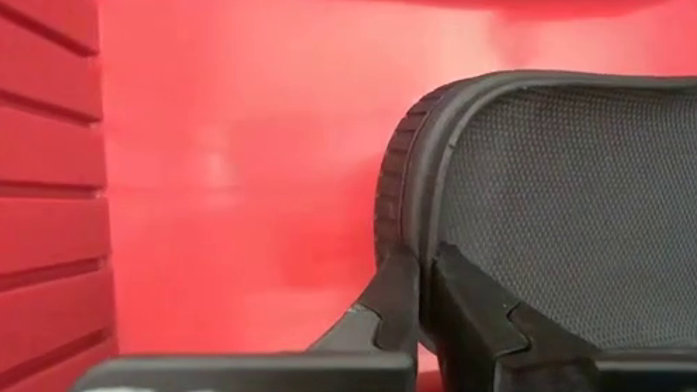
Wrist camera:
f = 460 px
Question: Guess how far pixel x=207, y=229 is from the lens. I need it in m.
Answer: 0.211

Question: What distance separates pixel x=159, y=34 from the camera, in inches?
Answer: 8.5

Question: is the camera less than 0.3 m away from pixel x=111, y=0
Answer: Yes

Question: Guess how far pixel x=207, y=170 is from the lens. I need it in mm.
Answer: 212

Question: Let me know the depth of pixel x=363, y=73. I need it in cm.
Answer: 21.1

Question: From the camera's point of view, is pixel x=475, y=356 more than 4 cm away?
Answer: Yes

